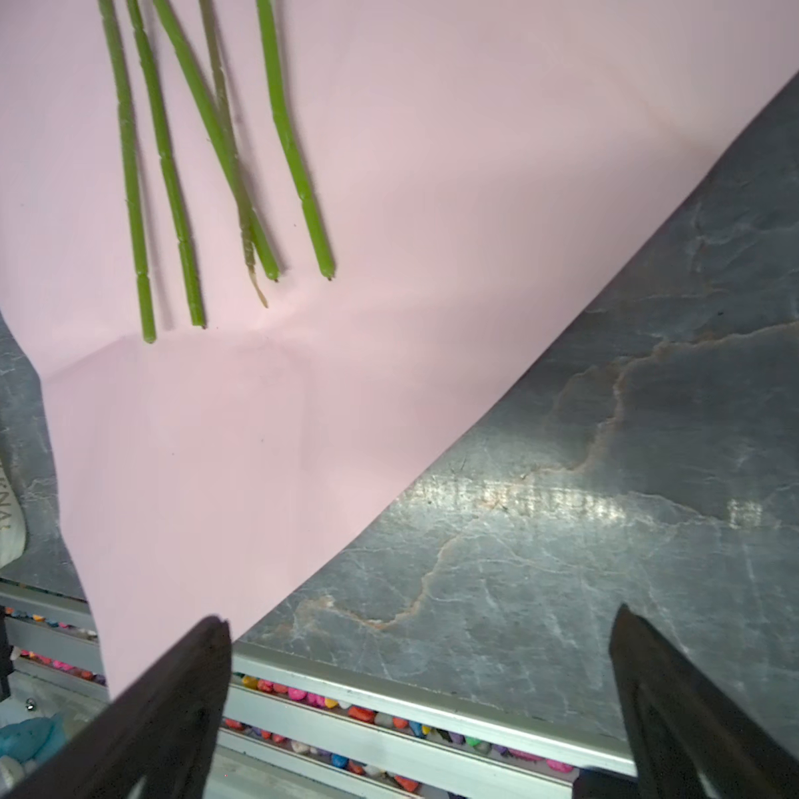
Prompt: What lateral correction lines the TCP up with the pink paper sheet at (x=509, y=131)? Use a full sentence.
Response: Taken left-right from the claw, the pink paper sheet is located 3.2cm right.

Prompt: How far must you still advance to be level with the pink paper sheet? Use a full sentence.
Response: Moving straight along its axis, the tool tip reaches the level of the pink paper sheet after 10.7cm.

